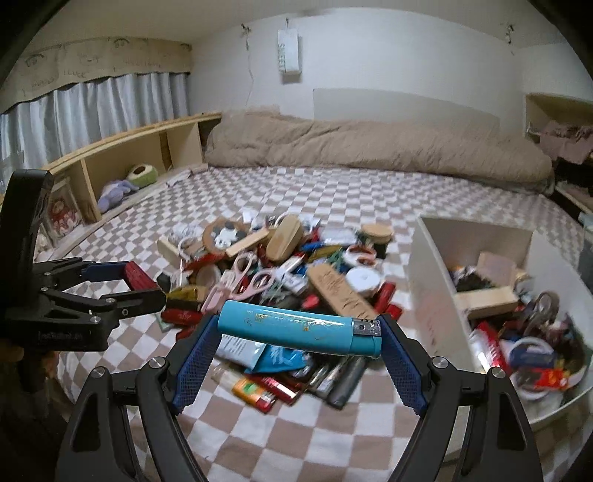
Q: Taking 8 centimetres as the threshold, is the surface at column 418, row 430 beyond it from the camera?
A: No.
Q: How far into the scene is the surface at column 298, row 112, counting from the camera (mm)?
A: 1151 millimetres.
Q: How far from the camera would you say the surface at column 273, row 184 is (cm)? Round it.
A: 82 centimetres.
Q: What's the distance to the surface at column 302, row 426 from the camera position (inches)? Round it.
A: 7 inches.
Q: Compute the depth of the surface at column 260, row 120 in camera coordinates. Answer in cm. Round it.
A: 102 centimetres.
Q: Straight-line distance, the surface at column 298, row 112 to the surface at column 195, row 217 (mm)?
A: 934 millimetres.
